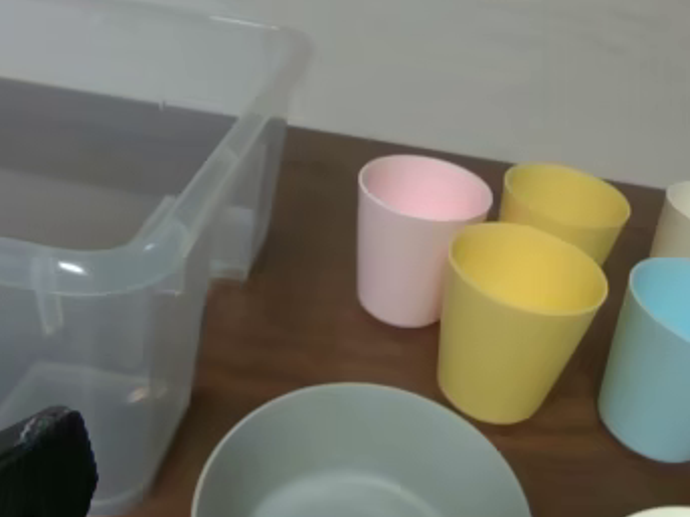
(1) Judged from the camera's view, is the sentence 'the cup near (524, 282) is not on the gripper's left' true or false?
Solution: true
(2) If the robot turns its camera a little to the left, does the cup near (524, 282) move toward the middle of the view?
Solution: no
